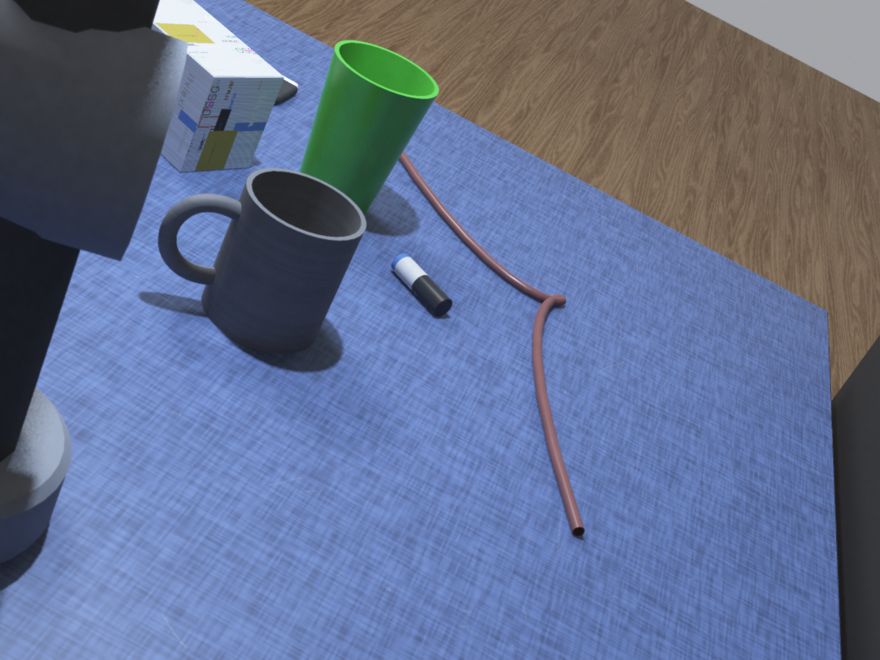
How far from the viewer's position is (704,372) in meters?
0.904

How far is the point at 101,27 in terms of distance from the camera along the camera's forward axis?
40.9 centimetres

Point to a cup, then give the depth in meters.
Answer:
(365, 119), 0.804 meters

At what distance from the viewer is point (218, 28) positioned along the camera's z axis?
2.792ft

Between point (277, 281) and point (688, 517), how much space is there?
0.909ft

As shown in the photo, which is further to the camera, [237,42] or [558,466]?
[237,42]

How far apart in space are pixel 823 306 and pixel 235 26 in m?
2.138

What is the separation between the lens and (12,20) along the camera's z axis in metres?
0.395

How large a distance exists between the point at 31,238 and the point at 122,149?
51 mm

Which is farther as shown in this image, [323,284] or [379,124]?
[379,124]

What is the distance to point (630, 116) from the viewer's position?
3.487 metres

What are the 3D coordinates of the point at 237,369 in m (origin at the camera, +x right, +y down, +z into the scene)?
(-0.108, 0.021, 0.669)

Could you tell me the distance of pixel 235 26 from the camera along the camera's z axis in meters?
1.069

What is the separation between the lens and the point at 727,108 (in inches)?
157.23

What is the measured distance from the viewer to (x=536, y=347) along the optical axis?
815mm

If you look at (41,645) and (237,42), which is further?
(237,42)

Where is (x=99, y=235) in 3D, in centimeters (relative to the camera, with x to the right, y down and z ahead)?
(-11.3, -3.1, 41.8)

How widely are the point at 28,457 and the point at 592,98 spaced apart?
10.197ft
